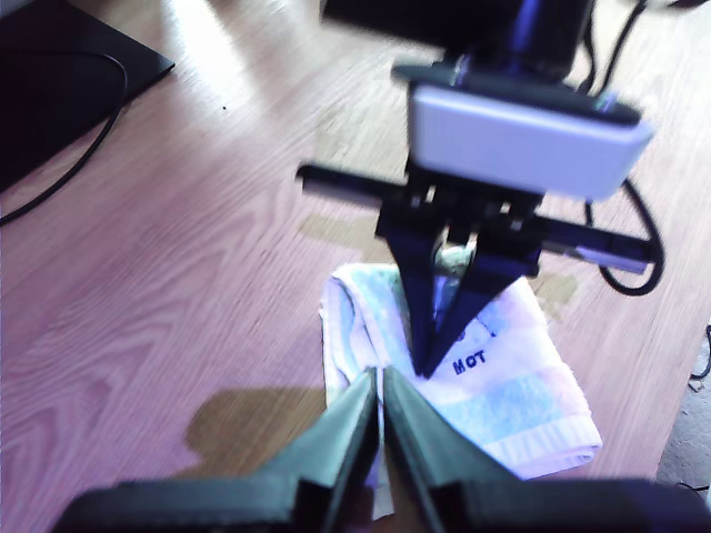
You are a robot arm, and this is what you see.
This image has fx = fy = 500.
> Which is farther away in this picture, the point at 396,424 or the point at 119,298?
the point at 119,298
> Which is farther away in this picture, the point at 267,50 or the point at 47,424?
the point at 267,50
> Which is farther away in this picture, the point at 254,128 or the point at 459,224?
the point at 254,128
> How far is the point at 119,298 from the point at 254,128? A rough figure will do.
6 inches
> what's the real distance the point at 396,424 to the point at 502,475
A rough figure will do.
1 inch
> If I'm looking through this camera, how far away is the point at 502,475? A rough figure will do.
3 inches
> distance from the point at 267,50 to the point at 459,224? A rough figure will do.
12 inches
